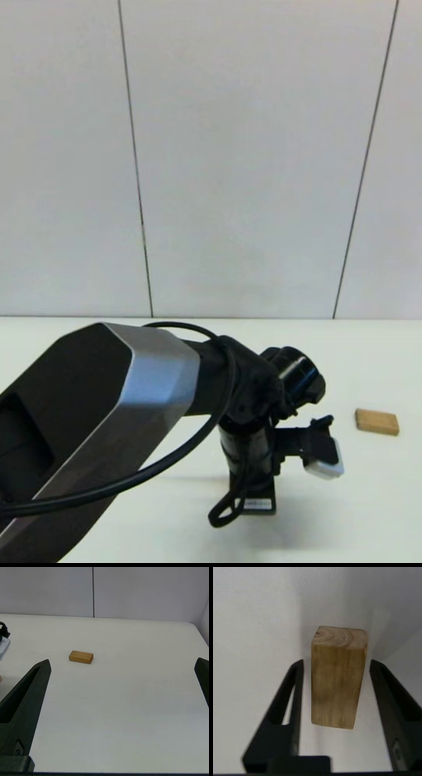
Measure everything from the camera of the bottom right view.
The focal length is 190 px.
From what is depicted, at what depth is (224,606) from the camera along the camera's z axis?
12.1cm

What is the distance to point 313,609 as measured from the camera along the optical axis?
0.366ft

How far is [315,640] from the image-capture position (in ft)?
0.352

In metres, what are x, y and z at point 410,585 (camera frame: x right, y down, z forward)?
(0.049, -0.045, 0.096)

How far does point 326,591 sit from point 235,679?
0.101m

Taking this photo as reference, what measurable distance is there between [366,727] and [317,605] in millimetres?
106

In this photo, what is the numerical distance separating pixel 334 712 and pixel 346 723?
0.013 m

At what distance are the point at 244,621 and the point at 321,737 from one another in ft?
0.387

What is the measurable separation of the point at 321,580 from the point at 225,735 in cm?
18.2

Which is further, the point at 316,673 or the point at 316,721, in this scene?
the point at 316,721

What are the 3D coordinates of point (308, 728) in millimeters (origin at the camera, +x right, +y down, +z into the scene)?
(-8, 51, 169)

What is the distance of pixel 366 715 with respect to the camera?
148mm

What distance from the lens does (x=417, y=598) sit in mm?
98

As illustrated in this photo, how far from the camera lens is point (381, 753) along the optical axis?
0.171 m

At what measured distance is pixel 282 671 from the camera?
0.141m

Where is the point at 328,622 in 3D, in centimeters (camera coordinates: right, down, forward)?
(0.7, -3.0, 11.4)

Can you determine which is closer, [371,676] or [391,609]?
[391,609]

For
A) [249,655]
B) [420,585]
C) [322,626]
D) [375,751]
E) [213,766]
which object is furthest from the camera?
[213,766]

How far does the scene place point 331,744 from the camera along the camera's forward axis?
0.578ft

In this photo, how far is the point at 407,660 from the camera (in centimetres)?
11.7

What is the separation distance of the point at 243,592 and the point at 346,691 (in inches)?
3.41

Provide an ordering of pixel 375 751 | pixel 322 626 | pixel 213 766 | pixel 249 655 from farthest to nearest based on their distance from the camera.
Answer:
pixel 213 766 > pixel 375 751 > pixel 249 655 > pixel 322 626

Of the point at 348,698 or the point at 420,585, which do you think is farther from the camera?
the point at 348,698
